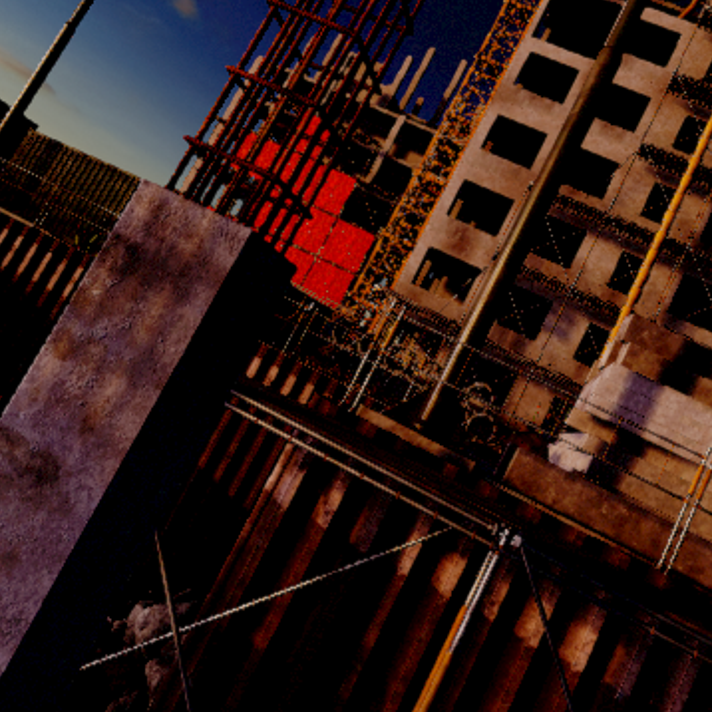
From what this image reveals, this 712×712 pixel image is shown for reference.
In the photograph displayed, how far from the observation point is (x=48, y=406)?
9.94ft

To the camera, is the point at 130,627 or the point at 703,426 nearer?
the point at 703,426

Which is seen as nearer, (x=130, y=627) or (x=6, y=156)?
(x=130, y=627)

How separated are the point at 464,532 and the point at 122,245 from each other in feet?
11.4

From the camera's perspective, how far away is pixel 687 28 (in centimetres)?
3027

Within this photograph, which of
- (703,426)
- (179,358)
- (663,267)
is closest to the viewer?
(179,358)

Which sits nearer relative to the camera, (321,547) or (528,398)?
(321,547)

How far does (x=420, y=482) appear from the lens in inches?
216

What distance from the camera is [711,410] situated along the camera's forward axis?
925 centimetres

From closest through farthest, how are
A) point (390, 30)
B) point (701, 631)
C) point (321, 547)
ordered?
point (390, 30)
point (701, 631)
point (321, 547)

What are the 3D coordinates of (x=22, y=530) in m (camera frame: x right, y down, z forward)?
(-1.36, 0.72, 2.97)

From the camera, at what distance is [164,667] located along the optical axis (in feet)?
37.2

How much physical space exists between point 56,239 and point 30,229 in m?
0.80

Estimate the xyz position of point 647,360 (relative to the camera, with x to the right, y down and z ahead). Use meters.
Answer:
(4.88, 0.09, 10.00)

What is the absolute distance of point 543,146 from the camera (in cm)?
3128

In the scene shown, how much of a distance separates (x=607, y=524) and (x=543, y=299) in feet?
86.5

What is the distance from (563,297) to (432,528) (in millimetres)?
25395

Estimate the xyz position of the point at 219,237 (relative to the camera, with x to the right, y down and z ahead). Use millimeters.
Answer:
(-585, -536, 2957)

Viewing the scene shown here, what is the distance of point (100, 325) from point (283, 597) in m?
4.95

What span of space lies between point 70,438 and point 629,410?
8591mm

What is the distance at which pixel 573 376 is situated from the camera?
29.4m

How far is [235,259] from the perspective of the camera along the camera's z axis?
292 cm

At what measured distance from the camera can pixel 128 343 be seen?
2.99 meters
